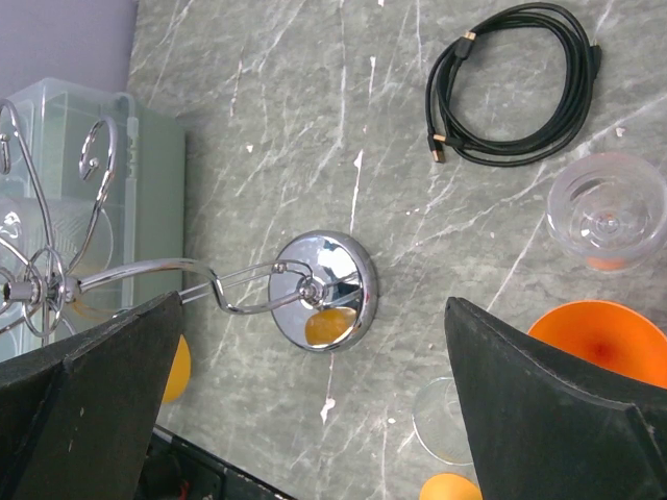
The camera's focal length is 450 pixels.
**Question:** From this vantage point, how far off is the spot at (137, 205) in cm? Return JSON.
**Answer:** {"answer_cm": 58.9}

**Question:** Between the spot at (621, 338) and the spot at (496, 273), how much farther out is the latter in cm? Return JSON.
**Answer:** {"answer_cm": 15.3}

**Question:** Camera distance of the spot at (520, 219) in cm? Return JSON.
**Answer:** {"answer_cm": 43.9}

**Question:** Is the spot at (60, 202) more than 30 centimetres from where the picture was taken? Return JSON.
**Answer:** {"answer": true}

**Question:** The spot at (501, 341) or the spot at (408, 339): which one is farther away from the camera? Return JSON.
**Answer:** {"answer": "spot at (408, 339)"}

